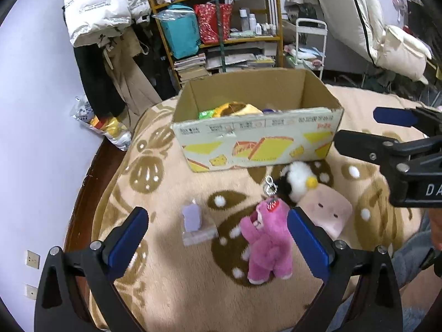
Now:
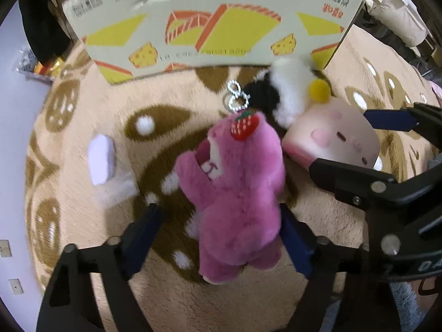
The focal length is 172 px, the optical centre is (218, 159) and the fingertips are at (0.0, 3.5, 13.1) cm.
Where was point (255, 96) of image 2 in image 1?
[280, 185]
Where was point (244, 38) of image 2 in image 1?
[274, 152]
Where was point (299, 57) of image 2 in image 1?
[305, 157]
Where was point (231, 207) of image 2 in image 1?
[266, 240]
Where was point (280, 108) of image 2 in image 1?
[292, 193]
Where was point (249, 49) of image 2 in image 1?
[277, 157]
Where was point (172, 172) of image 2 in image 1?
[236, 226]
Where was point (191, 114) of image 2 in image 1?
[246, 197]
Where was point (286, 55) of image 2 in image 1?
[298, 158]
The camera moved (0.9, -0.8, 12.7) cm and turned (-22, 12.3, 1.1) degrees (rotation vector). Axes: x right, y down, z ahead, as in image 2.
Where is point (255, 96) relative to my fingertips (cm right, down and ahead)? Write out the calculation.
In image 1: (280, 185)
Lens distortion: too large to triangulate
Estimated depth ≈ 12.8 cm
Right of the camera ≈ 3.0 cm
Down from the camera ≈ -5.1 cm
From the fingertips = (right, down, depth) - fingertips = (3.0, -5.1, 12.8) - (0.0, 3.5, 13.1) = (3.0, -8.6, -0.3) cm
Between the fingers? no
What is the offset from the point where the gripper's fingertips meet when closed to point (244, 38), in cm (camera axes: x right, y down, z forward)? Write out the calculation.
In image 1: (274, 152)
Lens distortion: too large to triangulate
Estimated depth ≈ 11.8 cm
Right of the camera ≈ 2.2 cm
Down from the camera ≈ -10.3 cm
From the fingertips = (right, down, depth) - fingertips = (2.2, -10.3, 11.8) - (0.0, 3.5, 13.1) = (2.2, -13.8, -1.3) cm
Between the fingers? no
